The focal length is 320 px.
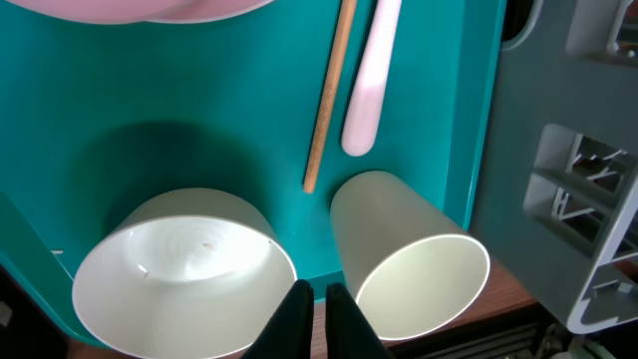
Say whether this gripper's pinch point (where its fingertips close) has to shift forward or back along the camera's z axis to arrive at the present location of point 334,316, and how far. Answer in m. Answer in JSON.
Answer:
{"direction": "back", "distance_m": 0.024}

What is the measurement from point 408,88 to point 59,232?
0.231 metres

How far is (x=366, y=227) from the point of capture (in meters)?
0.173

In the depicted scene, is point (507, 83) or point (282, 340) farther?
point (507, 83)

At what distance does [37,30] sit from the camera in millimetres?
145

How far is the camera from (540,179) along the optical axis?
186 millimetres

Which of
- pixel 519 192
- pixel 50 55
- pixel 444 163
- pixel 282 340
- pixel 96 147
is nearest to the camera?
pixel 282 340

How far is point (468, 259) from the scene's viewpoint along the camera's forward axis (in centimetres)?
17.7

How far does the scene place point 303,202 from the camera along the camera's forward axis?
223mm

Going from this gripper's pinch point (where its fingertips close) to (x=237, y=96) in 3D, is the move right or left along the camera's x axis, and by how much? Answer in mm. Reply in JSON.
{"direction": "left", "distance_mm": 44}

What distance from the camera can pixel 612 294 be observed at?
0.219 m

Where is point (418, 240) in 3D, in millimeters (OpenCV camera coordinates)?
(45, 27, 148)

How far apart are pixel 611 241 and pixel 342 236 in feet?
0.440

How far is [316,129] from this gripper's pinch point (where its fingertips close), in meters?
0.117

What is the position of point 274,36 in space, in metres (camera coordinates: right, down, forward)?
(-0.023, -0.074, 0.166)

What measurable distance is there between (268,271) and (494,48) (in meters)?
0.199

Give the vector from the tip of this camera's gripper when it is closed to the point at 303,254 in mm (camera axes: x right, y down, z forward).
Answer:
(-12, 23, 154)

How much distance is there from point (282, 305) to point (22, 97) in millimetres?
173

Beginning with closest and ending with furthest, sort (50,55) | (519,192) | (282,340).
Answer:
1. (282,340)
2. (50,55)
3. (519,192)

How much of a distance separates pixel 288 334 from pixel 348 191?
151mm

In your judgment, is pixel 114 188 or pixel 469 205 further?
pixel 469 205

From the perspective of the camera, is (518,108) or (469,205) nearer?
(518,108)

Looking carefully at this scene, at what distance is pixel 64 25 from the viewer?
14.6cm

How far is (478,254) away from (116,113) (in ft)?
0.666

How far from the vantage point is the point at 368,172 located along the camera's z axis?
0.220 meters

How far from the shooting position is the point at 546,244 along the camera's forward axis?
191mm

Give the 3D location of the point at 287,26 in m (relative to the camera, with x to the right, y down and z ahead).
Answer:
(-0.017, -0.079, 0.165)
